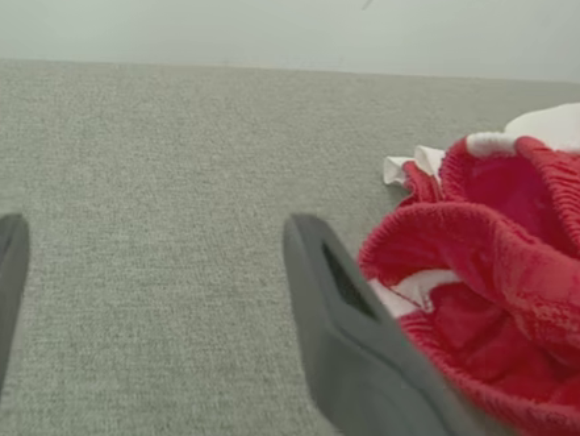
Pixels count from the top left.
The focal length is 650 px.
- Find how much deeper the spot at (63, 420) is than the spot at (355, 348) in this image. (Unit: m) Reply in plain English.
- How much farther the spot at (63, 420) is than the spot at (355, 348) from the camera: 0.081m.
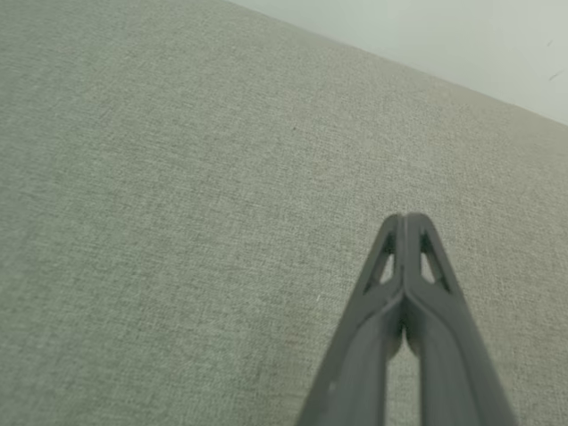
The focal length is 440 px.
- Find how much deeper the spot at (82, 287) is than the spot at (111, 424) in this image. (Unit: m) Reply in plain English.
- How much farther the spot at (82, 287) is than the spot at (111, 424) from the camera: 0.026m.
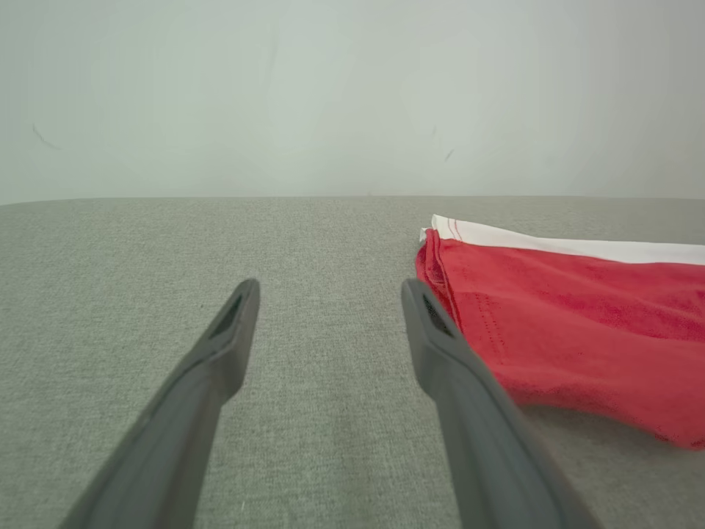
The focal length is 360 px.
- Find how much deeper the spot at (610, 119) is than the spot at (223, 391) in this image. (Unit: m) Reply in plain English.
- How much farther the spot at (610, 119) is than the spot at (223, 391) from the camera: 0.422m.
